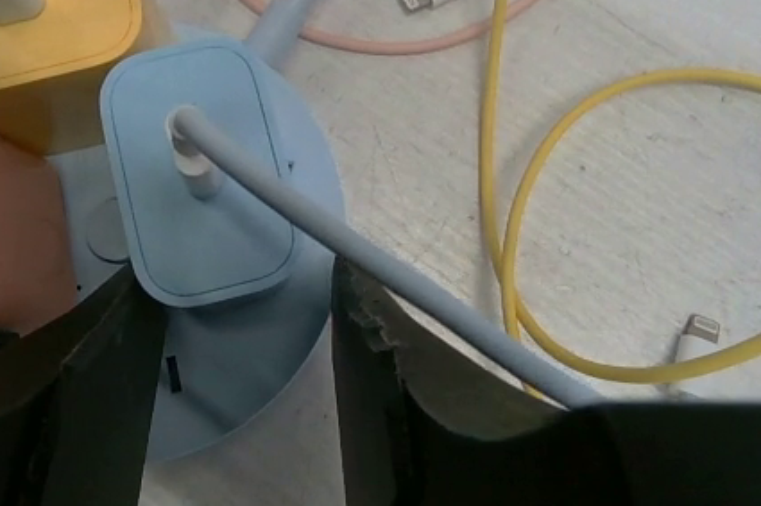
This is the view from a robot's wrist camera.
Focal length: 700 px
**Suppose I mirror this picture across its vertical axis. Would the yellow plug then appear on the right or left?**
right

**Is it true that the yellow plug is anywhere but the left half of the image?**
no

